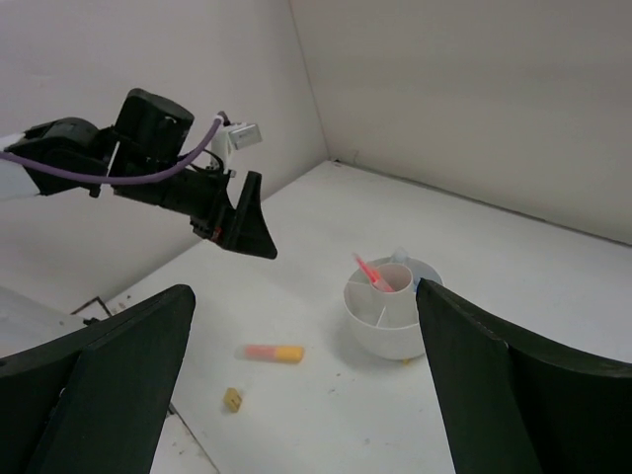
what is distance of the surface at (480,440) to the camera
approx. 9 cm
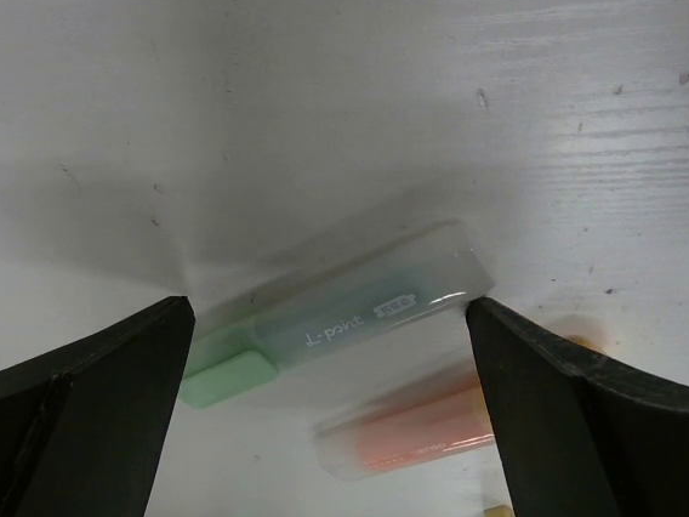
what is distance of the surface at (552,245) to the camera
approx. 13 cm
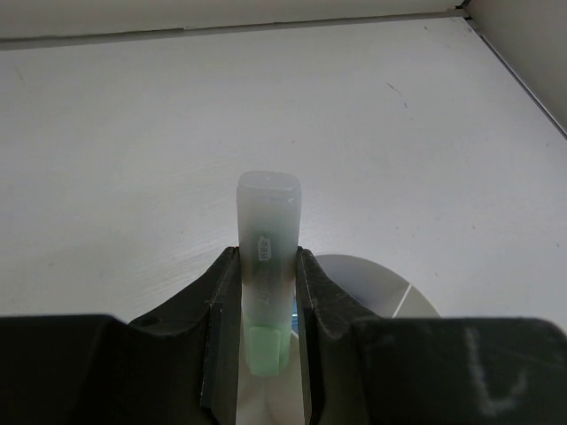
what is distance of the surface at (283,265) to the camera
approx. 14 cm
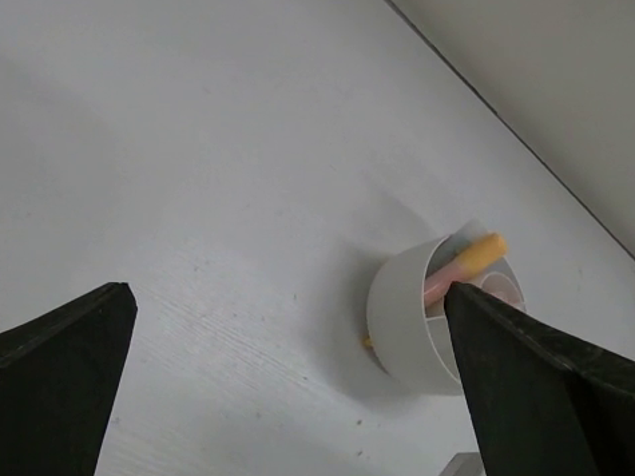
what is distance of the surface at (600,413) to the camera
approx. 7 cm
